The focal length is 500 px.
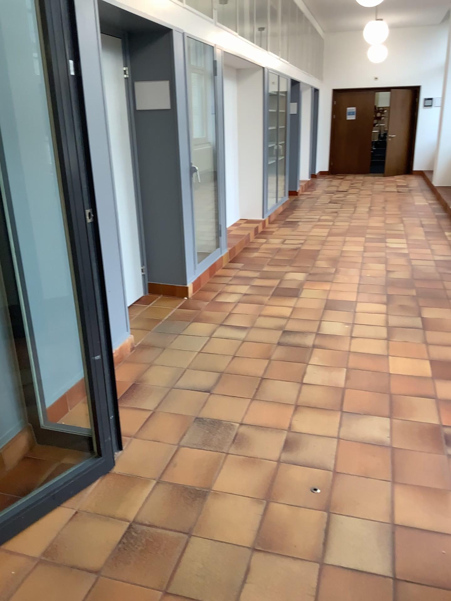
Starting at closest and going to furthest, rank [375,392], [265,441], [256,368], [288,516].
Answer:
[288,516] → [265,441] → [375,392] → [256,368]

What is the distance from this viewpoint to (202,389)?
9.66 feet

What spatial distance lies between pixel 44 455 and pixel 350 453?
146 centimetres

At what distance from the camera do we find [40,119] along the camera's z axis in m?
2.24

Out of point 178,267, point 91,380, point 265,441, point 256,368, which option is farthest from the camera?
point 178,267

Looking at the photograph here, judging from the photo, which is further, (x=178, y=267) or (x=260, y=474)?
(x=178, y=267)

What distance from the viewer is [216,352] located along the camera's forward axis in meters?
3.42

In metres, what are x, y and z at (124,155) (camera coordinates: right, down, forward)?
(-0.83, -1.16, 4.15)

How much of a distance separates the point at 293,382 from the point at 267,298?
1.47 m

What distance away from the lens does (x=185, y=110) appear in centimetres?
411

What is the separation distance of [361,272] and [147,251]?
2103 mm

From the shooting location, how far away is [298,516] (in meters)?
1.98

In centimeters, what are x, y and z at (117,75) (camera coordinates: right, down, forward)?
(-85, -174, 398)

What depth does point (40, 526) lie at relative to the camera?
6.43 feet

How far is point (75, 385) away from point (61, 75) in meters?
1.70

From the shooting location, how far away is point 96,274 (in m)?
2.12

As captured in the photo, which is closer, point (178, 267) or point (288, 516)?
point (288, 516)

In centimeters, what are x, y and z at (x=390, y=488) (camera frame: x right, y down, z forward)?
(70, 82, 211)

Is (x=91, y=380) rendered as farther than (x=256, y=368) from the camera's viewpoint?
No

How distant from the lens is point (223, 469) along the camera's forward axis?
89.4 inches

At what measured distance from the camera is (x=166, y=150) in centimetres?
415

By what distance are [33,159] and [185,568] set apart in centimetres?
184

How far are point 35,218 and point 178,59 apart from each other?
2.17m
